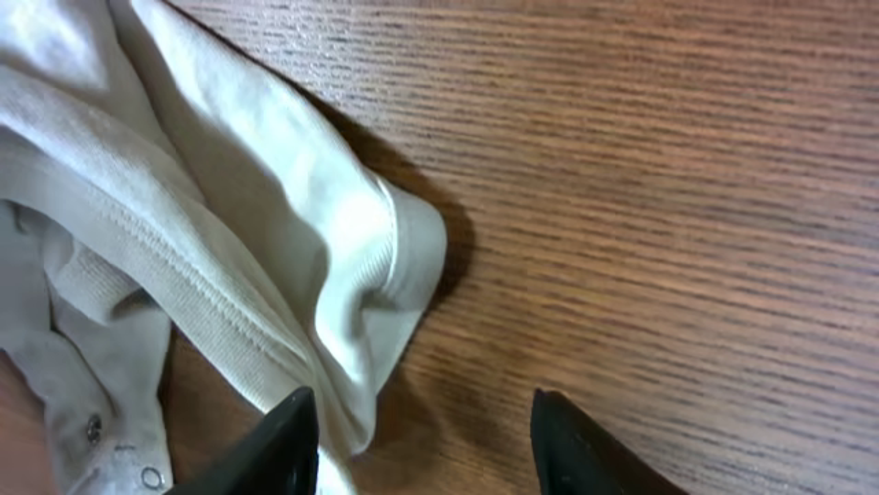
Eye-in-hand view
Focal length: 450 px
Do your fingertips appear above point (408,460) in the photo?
yes
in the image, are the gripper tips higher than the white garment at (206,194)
no
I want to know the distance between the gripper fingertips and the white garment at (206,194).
86 millimeters
